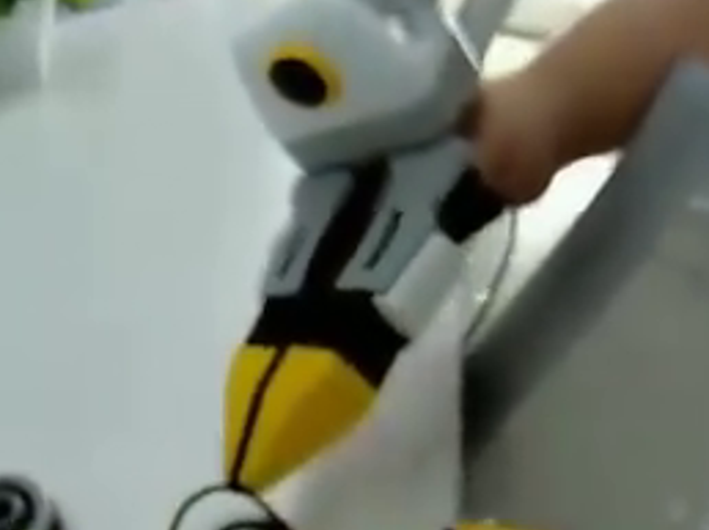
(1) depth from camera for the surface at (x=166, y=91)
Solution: approximately 671 mm
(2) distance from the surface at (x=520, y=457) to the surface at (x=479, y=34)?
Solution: approximately 903 mm
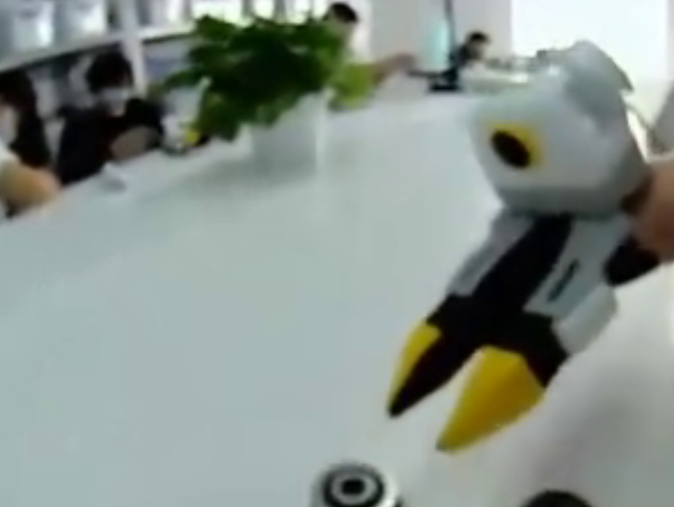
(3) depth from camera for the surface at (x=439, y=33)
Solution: approximately 1994 mm
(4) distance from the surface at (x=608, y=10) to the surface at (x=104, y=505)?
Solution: approximately 5714 mm
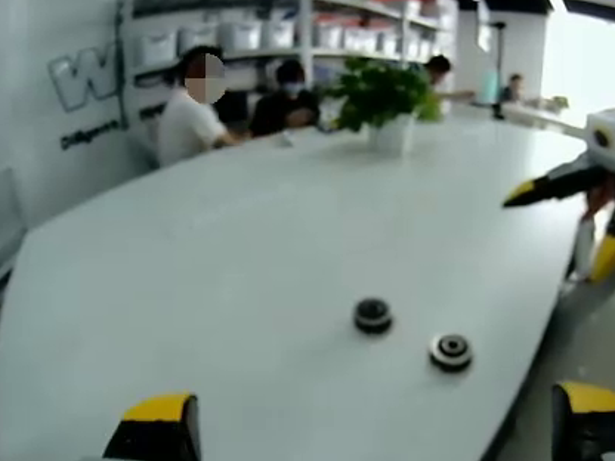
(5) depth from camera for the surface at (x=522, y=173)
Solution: approximately 735 mm
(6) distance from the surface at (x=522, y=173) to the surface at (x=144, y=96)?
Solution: approximately 2636 mm
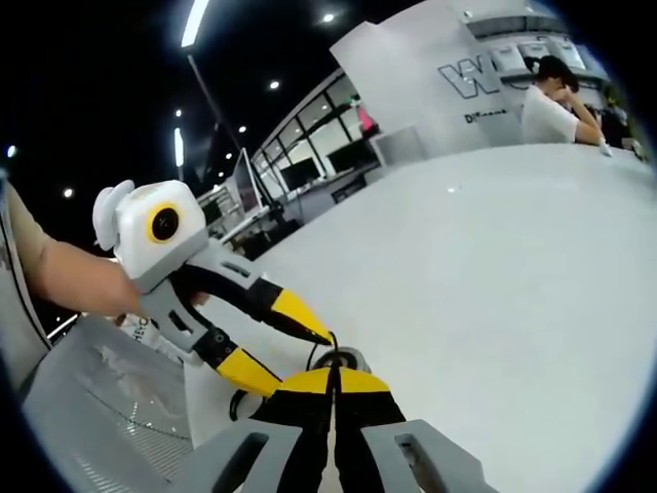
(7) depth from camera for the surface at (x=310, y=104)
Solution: approximately 3013 mm
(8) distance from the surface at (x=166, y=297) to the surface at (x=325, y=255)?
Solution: approximately 295 mm
